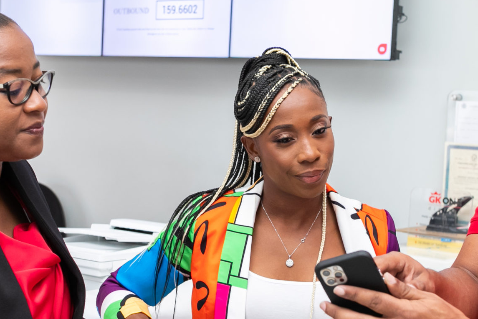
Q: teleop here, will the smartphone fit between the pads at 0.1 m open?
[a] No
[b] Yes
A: [b]
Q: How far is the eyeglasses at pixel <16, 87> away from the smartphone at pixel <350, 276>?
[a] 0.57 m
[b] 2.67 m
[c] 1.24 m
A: [a]
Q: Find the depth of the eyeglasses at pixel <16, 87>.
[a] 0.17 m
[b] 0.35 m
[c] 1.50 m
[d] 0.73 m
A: [c]
